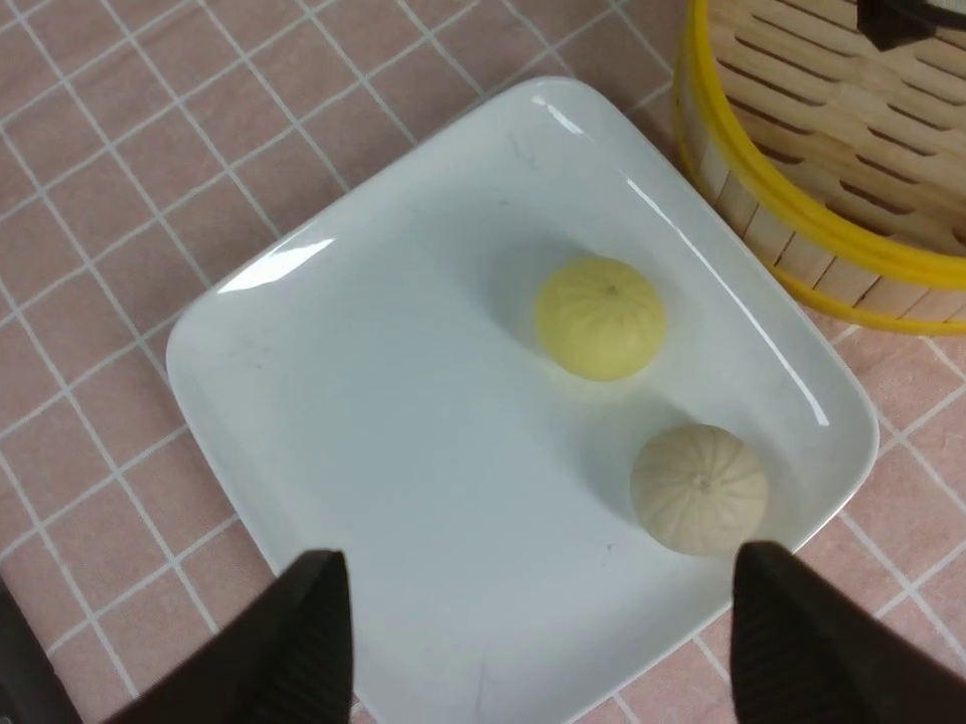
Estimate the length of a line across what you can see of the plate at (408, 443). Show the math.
Actual size ≈ 25.1 cm
Edge pixels: (362, 185), (680, 643)
Size in the image = √((680 − 362)² + (643 − 185)²) = 558 px
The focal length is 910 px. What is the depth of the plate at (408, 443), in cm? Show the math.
Distance from the camera = focal length × actual size ÷ size in the image = 910 × 25.1 ÷ 558 = 40.9 cm
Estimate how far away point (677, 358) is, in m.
0.408
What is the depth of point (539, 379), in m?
0.412
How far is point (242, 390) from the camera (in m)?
0.421
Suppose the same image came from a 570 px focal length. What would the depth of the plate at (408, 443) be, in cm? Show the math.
Distance from the camera = focal length × actual size ÷ size in the image = 570 × 25.1 ÷ 558 = 25.6 cm
